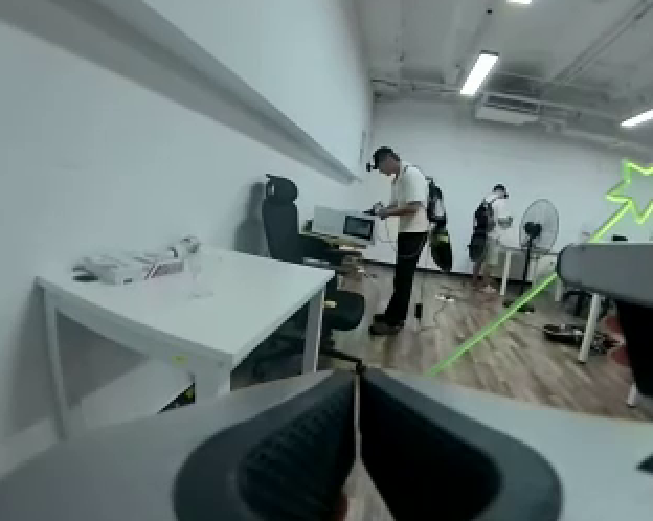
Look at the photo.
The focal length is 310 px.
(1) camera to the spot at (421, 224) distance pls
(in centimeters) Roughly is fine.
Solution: Approx. 259 cm.
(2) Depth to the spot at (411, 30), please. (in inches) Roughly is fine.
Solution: Approx. 127 in.
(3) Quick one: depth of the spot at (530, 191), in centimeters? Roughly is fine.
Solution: Approx. 477 cm.
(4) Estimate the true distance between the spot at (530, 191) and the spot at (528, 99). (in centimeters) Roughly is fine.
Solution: Approx. 161 cm.
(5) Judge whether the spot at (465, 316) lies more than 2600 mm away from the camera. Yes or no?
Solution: Yes.
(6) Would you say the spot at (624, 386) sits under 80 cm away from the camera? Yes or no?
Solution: No.
